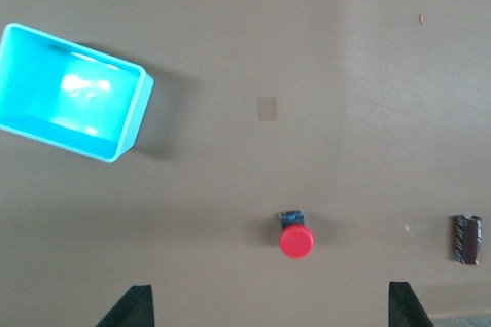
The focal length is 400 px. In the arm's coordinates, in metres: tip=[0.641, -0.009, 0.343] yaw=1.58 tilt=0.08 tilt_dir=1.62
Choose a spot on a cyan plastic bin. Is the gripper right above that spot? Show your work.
Cyan plastic bin: at (56, 92)
Going straight down, the gripper lands at: (268, 168)
Offset right in the picture: about -0.255 m
Offset up in the picture: about 0.102 m
Picture right, in the arm's axes = (cos(yaw), sin(yaw)) = (cos(1.58), sin(1.58)) = (-0.009, 1.000)
Picture up, in the arm's axes = (-sin(yaw), cos(yaw)) = (-1.000, -0.009)
Move = offset right * picture right + offset up * picture up = -0.255 * (-0.009, 1.000) + 0.102 * (-1.000, -0.009) = (-0.100, -0.256) m
Target = tip + move = (0.641, -0.009) + (-0.100, -0.256) = (0.541, -0.265) m
Length of the move = sqrt((-0.100)^2 + (-0.256)^2) = 0.275 m
Lined up (within 0.02 m)? 0.275 >= 0.02, so no
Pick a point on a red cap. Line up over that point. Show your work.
Red cap: at (296, 240)
Going straight down, the gripper lands at: (268, 168)
Offset right in the picture: about 0.029 m
Offset up in the picture: about -0.072 m
Picture right, in the arm's axes = (cos(yaw), sin(yaw)) = (cos(1.58), sin(1.58)) = (-0.009, 1.000)
Picture up, in the arm's axes = (-sin(yaw), cos(yaw)) = (-1.000, -0.009)
Move = offset right * picture right + offset up * picture up = 0.029 * (-0.009, 1.000) + (-0.072) * (-1.000, -0.009) = (0.072, 0.030) m
Target = tip + move = (0.641, -0.009) + (0.072, 0.030) = (0.713, 0.021) m
Length of the move = sqrt(0.072^2 + 0.030^2) = 0.078 m
Already lined up (within 0.02 m)? 0.078 >= 0.02, so no
